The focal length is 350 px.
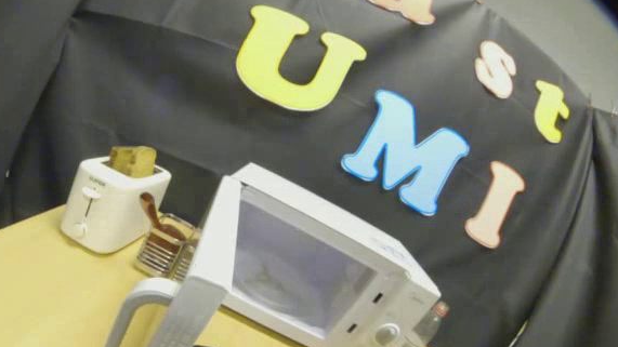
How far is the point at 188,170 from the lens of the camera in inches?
37.97

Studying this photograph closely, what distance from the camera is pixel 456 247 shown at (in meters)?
1.146

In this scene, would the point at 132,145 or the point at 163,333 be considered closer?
the point at 163,333

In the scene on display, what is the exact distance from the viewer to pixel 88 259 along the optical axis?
19.73 inches

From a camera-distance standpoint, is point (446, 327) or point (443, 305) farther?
point (446, 327)

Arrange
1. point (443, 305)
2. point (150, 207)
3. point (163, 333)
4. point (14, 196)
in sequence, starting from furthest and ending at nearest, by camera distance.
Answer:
point (14, 196) → point (443, 305) → point (150, 207) → point (163, 333)

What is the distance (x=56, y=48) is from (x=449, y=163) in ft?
4.221

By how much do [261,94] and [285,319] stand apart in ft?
2.296

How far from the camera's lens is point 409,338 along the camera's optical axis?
0.630 metres

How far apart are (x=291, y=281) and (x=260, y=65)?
68.2 cm

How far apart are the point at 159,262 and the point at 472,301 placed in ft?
3.772

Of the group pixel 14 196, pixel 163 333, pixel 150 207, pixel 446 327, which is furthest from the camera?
pixel 446 327

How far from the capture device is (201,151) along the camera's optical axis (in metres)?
0.969

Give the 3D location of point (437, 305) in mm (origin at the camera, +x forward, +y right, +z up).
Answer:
(649, 294, -281)

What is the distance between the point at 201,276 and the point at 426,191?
1024mm

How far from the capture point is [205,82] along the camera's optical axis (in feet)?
3.108

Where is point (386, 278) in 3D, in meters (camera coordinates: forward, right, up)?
(0.563, 0.143, -0.190)

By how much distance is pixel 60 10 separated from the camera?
0.721 metres

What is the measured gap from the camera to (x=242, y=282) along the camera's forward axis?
0.634m

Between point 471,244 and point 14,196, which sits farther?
point 471,244

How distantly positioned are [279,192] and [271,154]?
43.9 centimetres

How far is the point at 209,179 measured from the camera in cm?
98.1

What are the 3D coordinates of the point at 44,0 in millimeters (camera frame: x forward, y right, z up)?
(646, -623, 616)
